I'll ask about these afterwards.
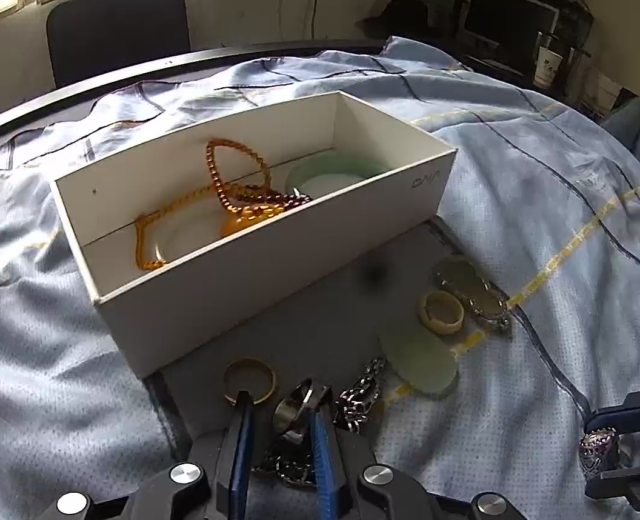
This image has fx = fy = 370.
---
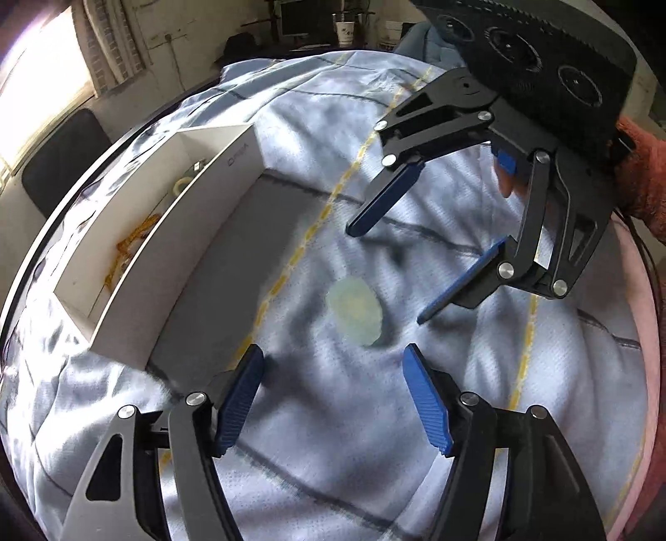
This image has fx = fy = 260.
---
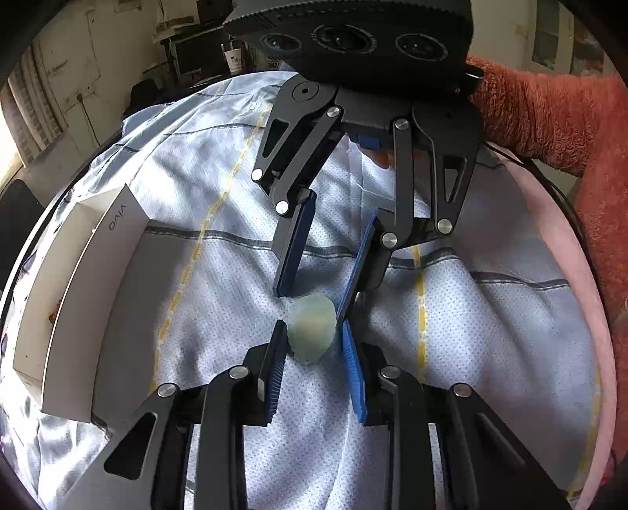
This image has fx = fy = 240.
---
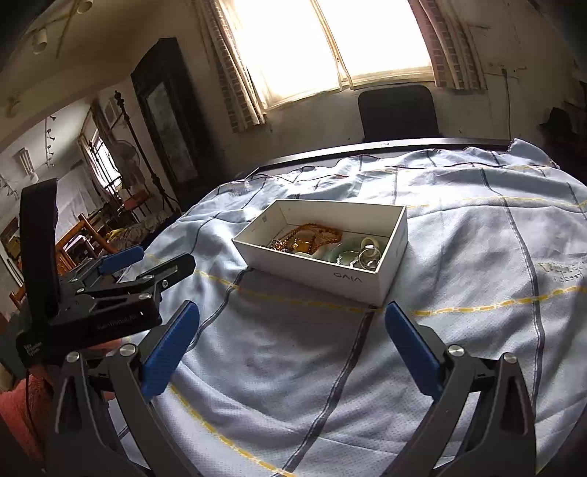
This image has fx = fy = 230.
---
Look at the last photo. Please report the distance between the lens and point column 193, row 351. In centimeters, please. about 20.5 centimeters
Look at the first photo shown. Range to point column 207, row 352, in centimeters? about 13.7 centimeters
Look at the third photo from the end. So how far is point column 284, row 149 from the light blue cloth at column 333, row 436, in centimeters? about 22.1 centimeters
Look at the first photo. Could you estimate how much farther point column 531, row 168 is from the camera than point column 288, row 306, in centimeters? about 11.7 centimeters
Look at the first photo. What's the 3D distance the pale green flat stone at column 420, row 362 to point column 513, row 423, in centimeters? about 4.9 centimeters
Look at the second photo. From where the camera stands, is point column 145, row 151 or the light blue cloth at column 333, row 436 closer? the light blue cloth at column 333, row 436
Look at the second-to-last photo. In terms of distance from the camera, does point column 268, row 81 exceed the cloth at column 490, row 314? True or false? true
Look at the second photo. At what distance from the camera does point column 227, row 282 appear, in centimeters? about 14.6 centimeters
